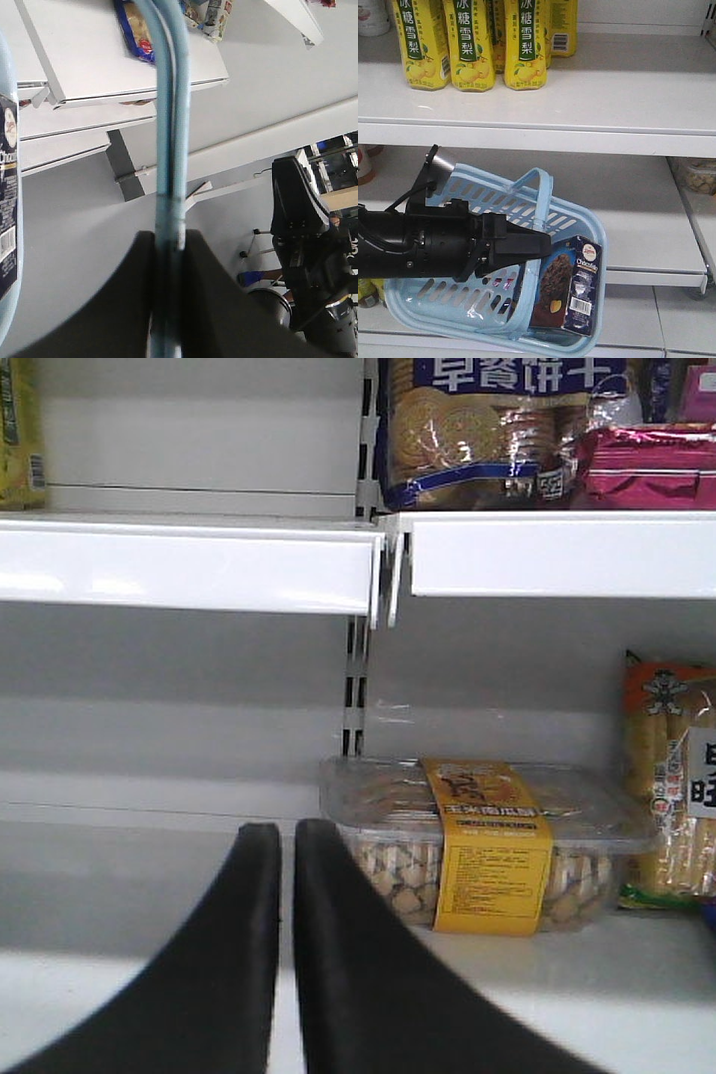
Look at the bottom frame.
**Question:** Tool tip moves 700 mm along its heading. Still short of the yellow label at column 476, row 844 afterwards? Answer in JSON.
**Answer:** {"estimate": false}

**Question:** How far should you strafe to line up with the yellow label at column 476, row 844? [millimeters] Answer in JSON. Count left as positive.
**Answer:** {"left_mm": -134}

